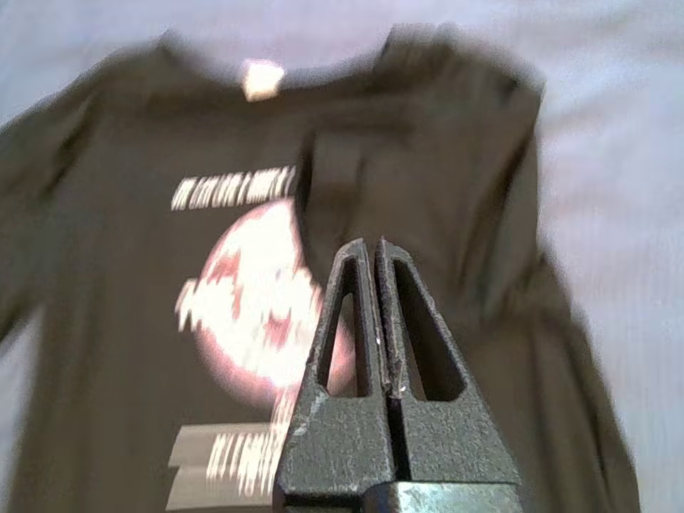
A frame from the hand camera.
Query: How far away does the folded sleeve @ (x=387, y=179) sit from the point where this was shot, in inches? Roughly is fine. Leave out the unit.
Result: 13
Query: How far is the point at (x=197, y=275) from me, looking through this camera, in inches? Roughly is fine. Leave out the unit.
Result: 14
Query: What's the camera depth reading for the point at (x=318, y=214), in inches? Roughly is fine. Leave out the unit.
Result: 13
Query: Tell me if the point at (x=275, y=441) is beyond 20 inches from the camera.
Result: No
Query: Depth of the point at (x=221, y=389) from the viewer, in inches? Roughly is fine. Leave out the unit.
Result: 13
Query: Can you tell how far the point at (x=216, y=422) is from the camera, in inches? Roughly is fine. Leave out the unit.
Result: 13
